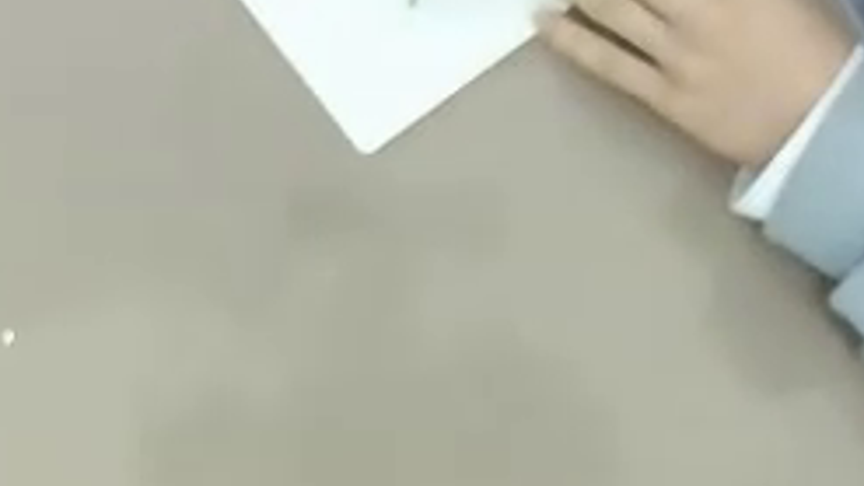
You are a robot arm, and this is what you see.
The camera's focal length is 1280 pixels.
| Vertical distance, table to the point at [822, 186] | 0.049 m |
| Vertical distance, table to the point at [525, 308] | 0.000 m |
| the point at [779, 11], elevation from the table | 0.044 m |
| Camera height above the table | 0.520 m |
